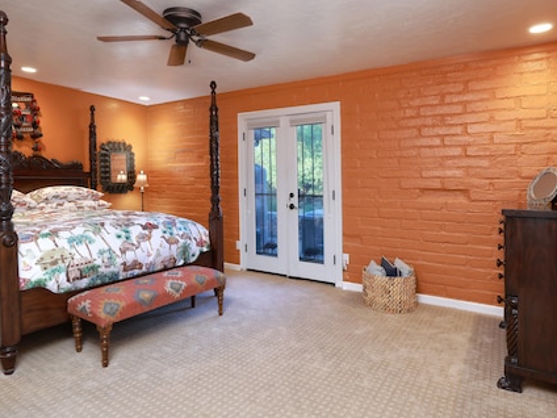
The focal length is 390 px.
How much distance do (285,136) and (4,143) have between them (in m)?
3.04

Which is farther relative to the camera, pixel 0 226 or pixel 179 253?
pixel 179 253

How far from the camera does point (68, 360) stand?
252cm

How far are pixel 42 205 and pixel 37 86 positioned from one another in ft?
4.97

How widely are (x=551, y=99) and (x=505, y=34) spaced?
70 centimetres

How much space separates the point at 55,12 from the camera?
8.22 ft

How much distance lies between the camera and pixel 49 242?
8.25 feet

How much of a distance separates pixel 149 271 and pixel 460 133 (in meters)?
3.07

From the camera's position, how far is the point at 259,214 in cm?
498

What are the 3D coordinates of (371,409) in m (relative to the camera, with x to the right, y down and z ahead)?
(0.47, 1.04, 2.11)

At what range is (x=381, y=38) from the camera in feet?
10.6

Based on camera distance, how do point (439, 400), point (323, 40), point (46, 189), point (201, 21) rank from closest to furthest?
point (439, 400) < point (201, 21) < point (323, 40) < point (46, 189)

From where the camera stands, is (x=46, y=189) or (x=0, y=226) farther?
(x=46, y=189)

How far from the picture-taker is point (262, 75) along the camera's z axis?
4.28 meters

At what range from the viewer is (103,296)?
2.55 m

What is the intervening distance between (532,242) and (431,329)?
1.30m

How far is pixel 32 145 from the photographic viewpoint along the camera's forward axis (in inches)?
168

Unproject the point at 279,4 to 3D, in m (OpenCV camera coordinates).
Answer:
(0.00, -1.36, 2.55)

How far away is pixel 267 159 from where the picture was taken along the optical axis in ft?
15.9

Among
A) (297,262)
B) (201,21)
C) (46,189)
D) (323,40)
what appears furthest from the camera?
(297,262)

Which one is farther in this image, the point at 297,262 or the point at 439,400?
the point at 297,262

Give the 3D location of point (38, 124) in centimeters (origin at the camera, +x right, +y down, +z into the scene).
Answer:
(-285, -101, 430)

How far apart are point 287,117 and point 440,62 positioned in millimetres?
1698
